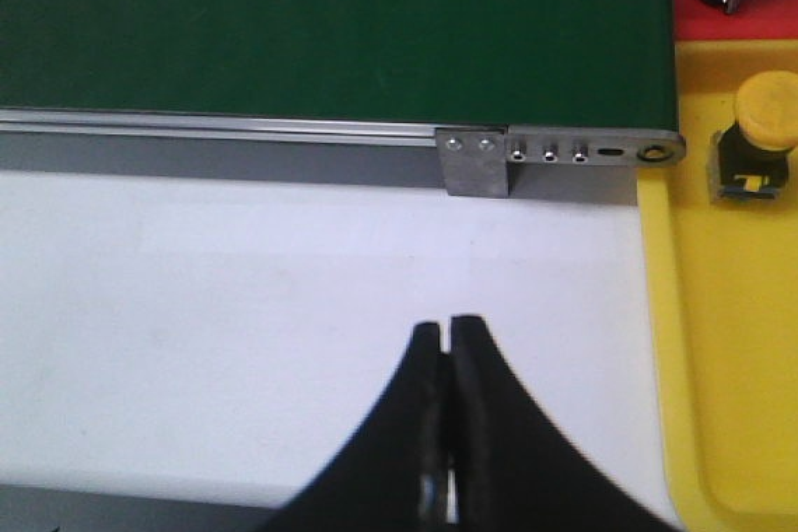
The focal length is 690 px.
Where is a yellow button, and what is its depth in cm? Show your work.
Position in the image: (779, 104)
Edge pixels: (781, 70), (781, 149)
Span in pixels = 149 - 70 = 79 px
True span ≈ 3.6 cm
Distance from the camera = focal length * true span / span in pixels = 690 * 3.6 / 79 = 31.4 cm
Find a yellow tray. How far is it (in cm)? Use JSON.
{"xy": [773, 293], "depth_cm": 33.6}
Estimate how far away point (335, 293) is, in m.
0.361
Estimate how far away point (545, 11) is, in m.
0.340
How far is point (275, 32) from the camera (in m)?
0.352
